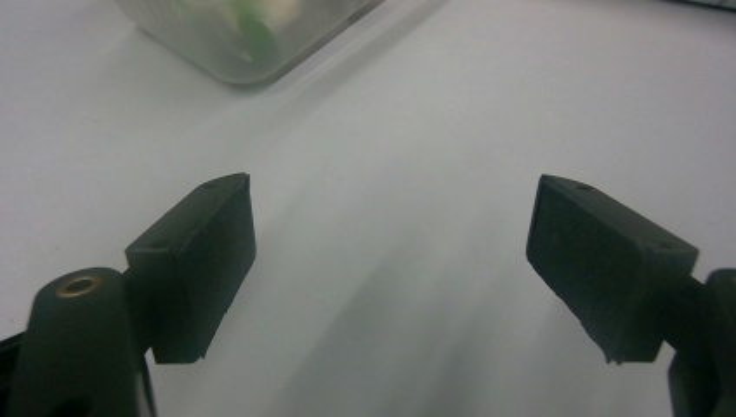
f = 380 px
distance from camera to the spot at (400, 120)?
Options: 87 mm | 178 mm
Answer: 178 mm
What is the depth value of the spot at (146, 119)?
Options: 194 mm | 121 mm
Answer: 194 mm
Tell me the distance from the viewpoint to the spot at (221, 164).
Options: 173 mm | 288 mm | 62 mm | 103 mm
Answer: 173 mm
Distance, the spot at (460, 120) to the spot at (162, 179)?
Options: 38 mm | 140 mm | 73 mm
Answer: 140 mm
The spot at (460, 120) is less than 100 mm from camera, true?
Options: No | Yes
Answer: No
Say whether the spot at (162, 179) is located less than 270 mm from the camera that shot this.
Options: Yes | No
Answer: Yes
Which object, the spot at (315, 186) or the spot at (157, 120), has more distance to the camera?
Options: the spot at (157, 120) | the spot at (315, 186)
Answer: the spot at (157, 120)
